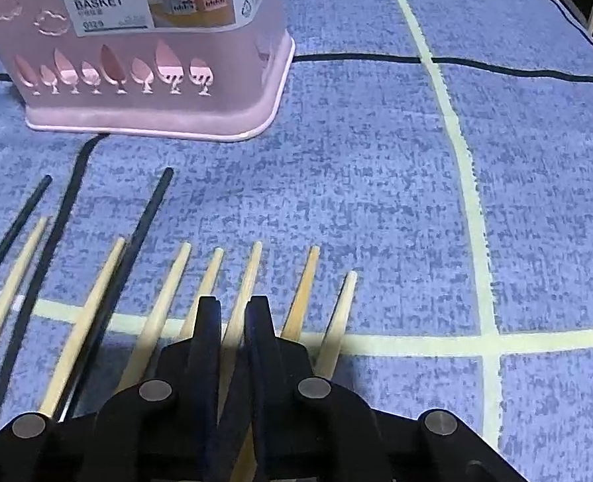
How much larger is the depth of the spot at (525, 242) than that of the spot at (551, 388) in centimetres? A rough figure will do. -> 3 cm
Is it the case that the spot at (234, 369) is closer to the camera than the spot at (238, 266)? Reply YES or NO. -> YES
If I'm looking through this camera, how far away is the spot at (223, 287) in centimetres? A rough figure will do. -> 14 cm
